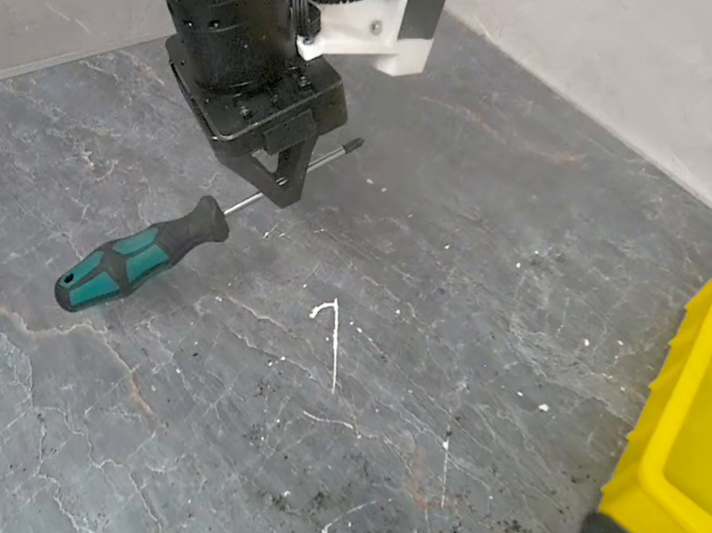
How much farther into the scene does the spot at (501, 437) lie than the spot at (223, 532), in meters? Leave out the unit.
0.071
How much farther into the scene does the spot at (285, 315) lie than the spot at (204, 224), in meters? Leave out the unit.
0.066
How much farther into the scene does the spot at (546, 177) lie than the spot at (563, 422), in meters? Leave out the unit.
0.148
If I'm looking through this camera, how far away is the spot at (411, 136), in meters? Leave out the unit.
0.571
